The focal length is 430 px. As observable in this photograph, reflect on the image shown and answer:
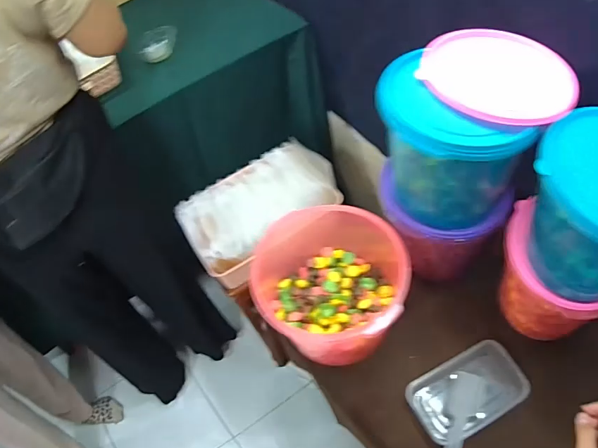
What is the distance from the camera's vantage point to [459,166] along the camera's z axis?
50.3 cm

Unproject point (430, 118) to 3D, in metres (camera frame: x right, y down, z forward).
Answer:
(0.151, -0.124, 0.477)

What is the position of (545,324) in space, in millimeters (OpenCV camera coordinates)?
(363, 161, 564)

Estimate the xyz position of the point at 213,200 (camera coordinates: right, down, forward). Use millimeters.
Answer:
(-189, -49, 939)

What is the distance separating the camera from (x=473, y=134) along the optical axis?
0.454 m

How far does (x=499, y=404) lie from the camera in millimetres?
556

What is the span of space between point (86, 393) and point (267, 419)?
0.681 meters

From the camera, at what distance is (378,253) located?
0.729 meters

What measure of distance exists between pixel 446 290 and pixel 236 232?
0.418 metres

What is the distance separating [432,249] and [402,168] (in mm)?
180

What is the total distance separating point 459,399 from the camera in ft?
1.886

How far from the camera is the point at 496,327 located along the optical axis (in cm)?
66.7

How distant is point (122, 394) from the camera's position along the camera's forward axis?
133.4 centimetres

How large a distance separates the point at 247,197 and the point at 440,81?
1.711ft

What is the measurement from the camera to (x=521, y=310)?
0.590 metres

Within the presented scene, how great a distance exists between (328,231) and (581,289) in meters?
0.398

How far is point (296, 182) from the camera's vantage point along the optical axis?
0.900m

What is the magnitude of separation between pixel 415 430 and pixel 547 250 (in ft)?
1.040
